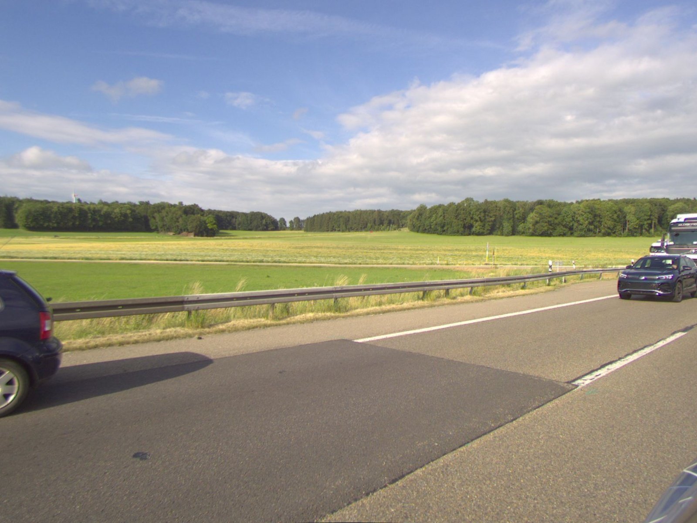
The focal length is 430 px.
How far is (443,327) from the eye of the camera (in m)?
9.37

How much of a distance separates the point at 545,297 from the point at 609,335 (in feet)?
27.2

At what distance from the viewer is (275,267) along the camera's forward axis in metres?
63.8

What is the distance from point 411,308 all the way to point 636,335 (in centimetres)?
579

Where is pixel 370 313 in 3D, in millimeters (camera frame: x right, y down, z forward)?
(590, 1357, 11722)

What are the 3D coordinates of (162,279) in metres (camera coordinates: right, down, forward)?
(-18.50, 1.69, 42.98)

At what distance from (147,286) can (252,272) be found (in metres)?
19.1

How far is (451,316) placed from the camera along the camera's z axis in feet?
36.6

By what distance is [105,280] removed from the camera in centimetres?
4191

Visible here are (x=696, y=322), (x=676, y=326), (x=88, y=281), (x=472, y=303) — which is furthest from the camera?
(x=88, y=281)

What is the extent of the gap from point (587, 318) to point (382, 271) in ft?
156

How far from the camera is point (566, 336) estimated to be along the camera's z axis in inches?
324

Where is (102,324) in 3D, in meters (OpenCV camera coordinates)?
(-6.13, 1.50, 10.82)

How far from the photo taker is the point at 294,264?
2569 inches

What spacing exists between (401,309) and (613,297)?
9.33 meters

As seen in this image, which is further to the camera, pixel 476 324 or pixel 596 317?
pixel 596 317

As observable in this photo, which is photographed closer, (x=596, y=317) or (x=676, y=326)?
(x=676, y=326)

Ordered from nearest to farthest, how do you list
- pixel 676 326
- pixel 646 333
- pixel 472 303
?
pixel 646 333 → pixel 676 326 → pixel 472 303

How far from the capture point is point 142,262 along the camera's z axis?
69691 millimetres

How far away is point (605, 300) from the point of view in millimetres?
14991

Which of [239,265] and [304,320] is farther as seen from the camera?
[239,265]

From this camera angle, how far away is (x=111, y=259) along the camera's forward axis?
79.0 m

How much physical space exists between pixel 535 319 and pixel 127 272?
52.7m
